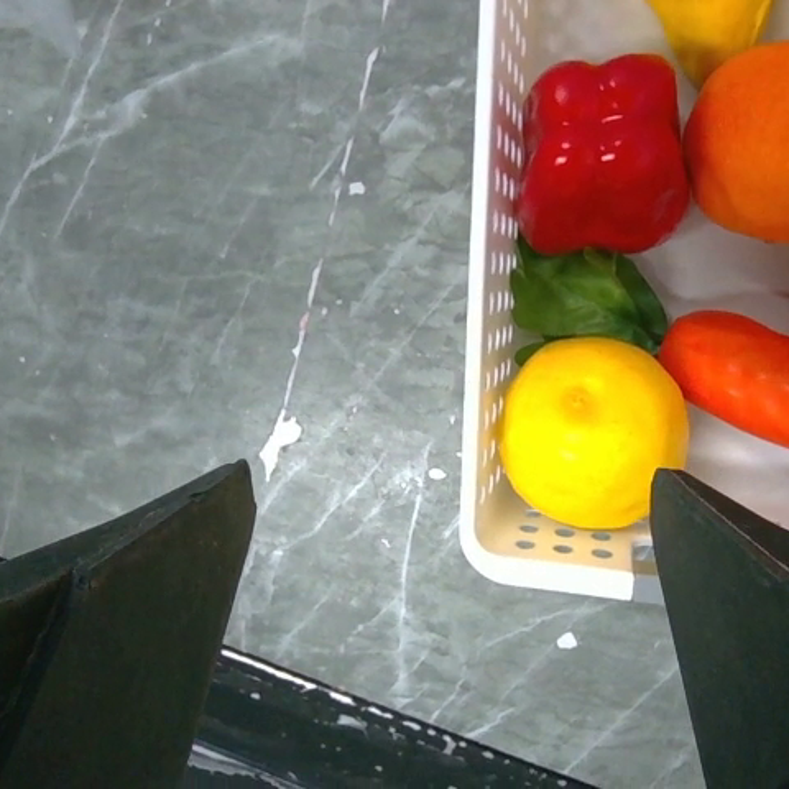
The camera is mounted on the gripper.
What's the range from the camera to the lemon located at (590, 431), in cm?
25.7 centimeters
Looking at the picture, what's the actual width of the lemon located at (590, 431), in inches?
2.8 inches
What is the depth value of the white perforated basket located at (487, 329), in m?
0.264 meters
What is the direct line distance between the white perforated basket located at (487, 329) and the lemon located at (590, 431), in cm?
5.3 centimeters
